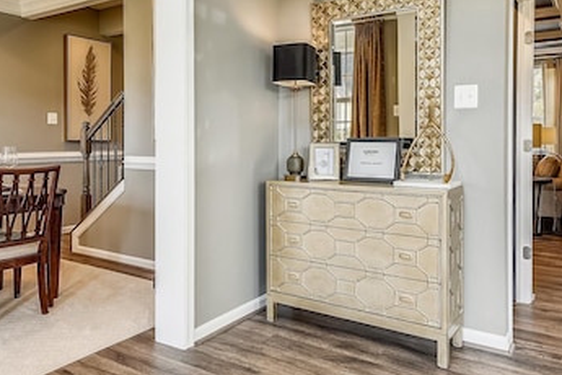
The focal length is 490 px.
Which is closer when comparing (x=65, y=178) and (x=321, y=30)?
(x=321, y=30)

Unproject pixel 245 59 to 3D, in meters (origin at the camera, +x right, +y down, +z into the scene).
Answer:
(-0.24, -0.81, 3.04)

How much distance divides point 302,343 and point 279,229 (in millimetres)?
650

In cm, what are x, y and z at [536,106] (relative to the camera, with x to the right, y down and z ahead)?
(463, -152, 949)

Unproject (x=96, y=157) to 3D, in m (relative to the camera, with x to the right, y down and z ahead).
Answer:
(-2.09, -0.34, 5.34)

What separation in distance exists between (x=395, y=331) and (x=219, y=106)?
5.41 feet

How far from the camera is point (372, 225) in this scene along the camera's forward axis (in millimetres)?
2705

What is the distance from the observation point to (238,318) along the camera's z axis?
3112 millimetres

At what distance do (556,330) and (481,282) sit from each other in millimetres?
683

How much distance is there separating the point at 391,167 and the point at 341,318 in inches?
38.9

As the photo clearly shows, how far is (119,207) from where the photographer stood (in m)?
4.52

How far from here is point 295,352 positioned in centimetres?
269

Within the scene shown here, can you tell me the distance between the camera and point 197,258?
276 centimetres

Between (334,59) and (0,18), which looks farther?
(0,18)

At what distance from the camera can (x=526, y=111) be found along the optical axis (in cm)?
348

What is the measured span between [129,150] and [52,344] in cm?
220

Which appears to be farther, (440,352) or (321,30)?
(321,30)

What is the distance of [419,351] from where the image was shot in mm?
2769

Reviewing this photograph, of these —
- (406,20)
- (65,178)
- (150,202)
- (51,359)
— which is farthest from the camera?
(65,178)

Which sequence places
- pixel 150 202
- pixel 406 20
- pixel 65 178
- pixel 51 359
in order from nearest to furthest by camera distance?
1. pixel 51 359
2. pixel 406 20
3. pixel 150 202
4. pixel 65 178

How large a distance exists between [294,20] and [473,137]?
139cm

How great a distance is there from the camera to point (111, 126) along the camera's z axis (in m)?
5.38

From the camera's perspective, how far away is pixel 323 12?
3.16m
